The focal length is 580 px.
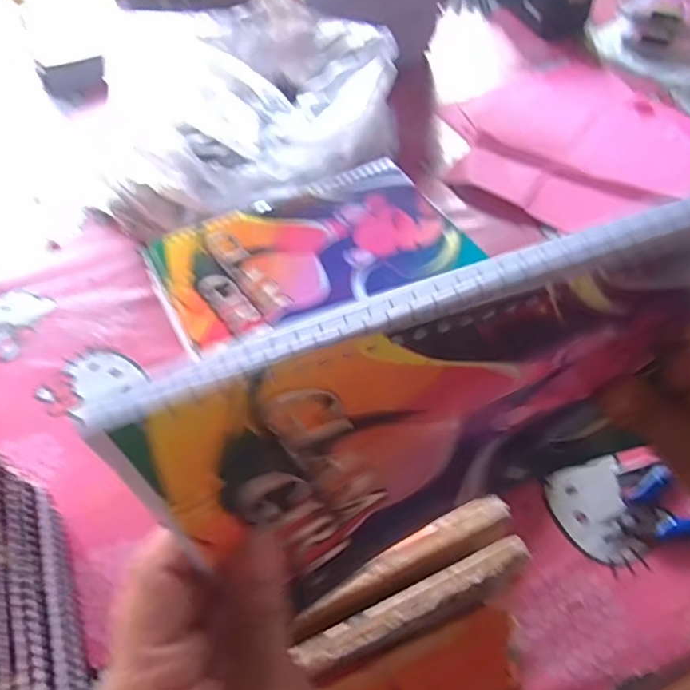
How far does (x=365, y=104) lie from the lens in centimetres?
51.7

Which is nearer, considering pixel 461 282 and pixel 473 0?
pixel 461 282

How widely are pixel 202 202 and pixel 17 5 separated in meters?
1.406

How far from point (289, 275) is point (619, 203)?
358mm

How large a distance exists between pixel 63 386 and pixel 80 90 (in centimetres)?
51.9

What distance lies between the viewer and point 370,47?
1.784 feet

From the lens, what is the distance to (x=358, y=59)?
0.550 m

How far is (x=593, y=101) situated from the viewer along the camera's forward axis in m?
0.691

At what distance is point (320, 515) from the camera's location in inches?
8.24

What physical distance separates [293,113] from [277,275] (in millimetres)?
157

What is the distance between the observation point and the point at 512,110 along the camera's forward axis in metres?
0.728

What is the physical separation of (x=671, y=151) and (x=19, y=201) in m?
0.748

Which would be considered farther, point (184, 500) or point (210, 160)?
point (210, 160)

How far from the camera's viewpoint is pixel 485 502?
0.944 ft

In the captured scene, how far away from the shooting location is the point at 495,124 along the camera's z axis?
0.730 meters

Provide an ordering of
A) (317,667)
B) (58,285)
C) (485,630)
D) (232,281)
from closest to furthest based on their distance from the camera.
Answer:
(317,667) → (485,630) → (232,281) → (58,285)

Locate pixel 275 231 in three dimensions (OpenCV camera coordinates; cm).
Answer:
(-5.1, -8.2, 42.7)

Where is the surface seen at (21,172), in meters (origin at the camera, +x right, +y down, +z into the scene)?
(-0.398, -0.214, 0.743)

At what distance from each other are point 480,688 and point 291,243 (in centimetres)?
30.6

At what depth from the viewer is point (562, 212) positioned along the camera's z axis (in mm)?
563

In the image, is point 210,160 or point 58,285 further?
point 58,285

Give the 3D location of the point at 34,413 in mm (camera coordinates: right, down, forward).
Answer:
(-253, 56, 489)

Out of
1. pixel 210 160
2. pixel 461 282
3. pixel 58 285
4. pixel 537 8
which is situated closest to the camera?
pixel 461 282
